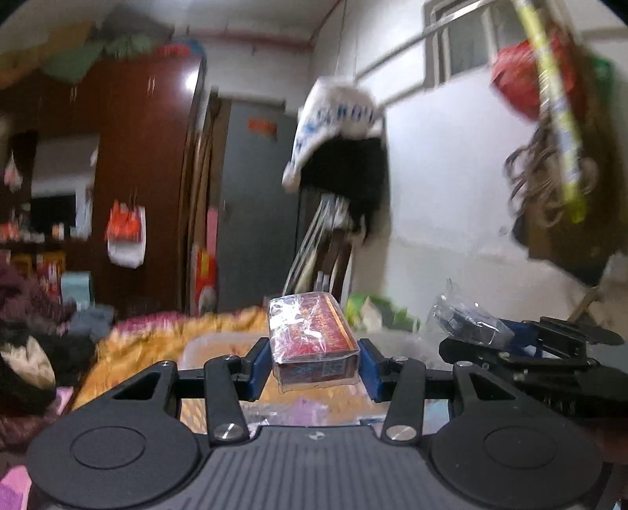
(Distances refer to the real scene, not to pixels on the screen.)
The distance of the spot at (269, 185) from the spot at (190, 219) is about 0.77 meters.
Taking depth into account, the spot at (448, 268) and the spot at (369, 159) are 0.66 meters apart.
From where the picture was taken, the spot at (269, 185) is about 2.57 meters away.
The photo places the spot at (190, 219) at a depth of 2.36 meters.
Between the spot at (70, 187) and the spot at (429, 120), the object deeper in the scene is the spot at (70, 187).
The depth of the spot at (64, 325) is 0.96 meters.
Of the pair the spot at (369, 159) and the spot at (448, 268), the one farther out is the spot at (369, 159).
